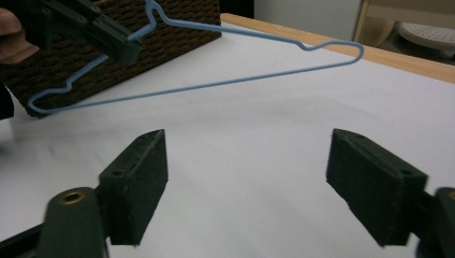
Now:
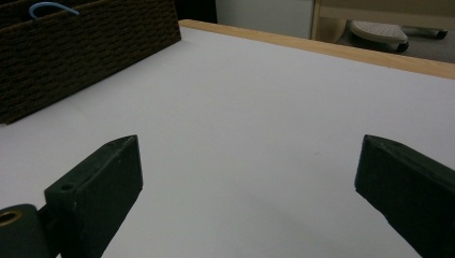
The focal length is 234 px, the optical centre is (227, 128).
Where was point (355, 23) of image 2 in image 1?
[405, 25]
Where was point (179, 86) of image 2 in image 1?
[219, 91]
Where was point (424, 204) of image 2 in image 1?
on the gripper
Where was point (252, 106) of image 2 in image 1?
[305, 126]
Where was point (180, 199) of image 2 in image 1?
[219, 240]
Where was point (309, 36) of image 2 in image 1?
[352, 37]
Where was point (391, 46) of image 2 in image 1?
[445, 53]
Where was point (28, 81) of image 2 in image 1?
[61, 74]
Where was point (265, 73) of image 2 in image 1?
[319, 85]
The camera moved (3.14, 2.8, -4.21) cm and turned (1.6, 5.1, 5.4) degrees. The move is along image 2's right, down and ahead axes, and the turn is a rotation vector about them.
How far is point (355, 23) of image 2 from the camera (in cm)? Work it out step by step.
In image 1: (405, 25)
Lens distortion: small
With the camera's turn undone = (405, 25) rotated by (-1.6, -5.1, -5.4) degrees = (363, 24)
Parallax in x = 363 − 355 = 8 px, too small to triangulate
Depth by eye ≈ 165.0 cm
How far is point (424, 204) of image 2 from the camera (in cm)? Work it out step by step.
In image 1: it moves with the camera, so can't triangulate
Depth by eye ≈ 6.7 cm
